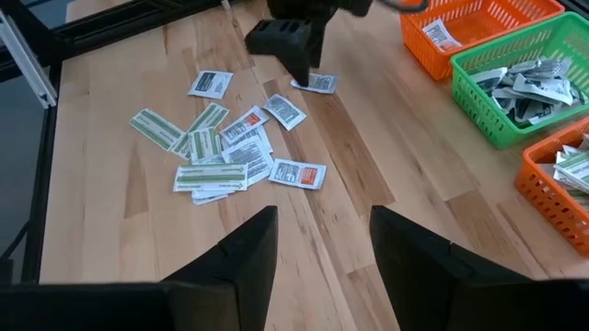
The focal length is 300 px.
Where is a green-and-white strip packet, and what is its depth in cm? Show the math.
Pixel: (162, 132)
Edges: (149, 137), (162, 119)
Apparent span = sqrt((162 - 149)**2 + (137 - 119)**2) = 22 px
Real span ~ 3.2 cm
Depth = focal length * real span / apparent span = 300 * 3.2 / 22 = 43.6 cm
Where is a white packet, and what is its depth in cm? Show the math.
Pixel: (295, 174)
Edges: (272, 170), (324, 178)
Apparent span = sqrt((324 - 272)**2 + (178 - 170)**2) = 53 px
Real span ~ 6.2 cm
Depth = focal length * real span / apparent span = 300 * 6.2 / 53 = 35.1 cm
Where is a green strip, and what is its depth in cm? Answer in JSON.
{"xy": [135, 124], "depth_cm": 42.2}
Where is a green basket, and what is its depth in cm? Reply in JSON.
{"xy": [555, 39], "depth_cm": 34.6}
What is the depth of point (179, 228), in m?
0.34
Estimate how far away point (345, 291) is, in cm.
28.3
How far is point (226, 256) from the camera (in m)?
0.07
